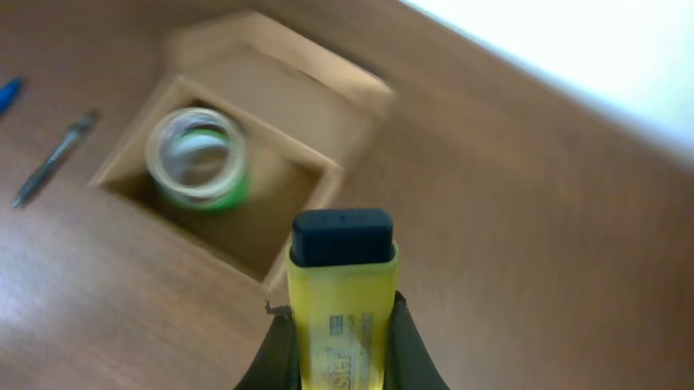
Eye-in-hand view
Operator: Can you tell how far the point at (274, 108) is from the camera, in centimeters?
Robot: The depth is 45.1 centimeters.
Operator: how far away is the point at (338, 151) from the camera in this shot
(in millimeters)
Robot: It's roughly 445 millimeters from the lens.
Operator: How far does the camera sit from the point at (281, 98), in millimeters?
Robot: It's 453 millimeters away.
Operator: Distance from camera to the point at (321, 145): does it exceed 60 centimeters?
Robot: no
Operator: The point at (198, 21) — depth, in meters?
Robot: It's 0.467 meters away.
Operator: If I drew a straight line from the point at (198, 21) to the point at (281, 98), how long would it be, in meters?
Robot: That's roughly 0.157 meters.
